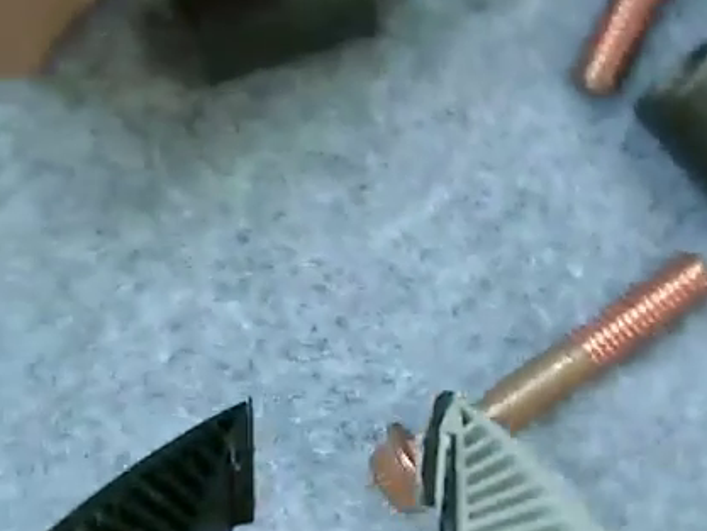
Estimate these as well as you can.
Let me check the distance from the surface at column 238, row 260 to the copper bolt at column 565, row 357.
0.067 meters
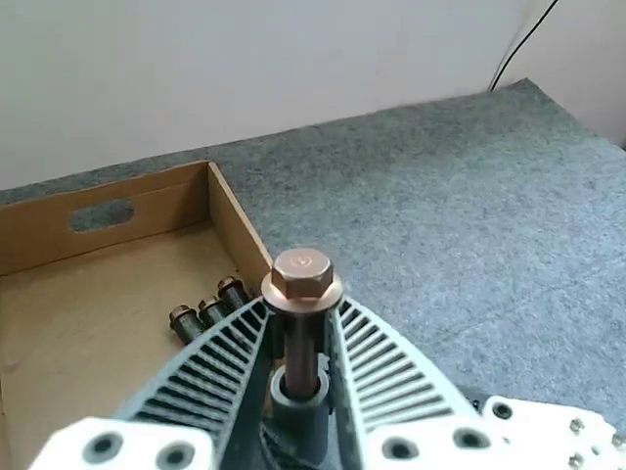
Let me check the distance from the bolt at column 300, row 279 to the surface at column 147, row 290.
0.255 meters
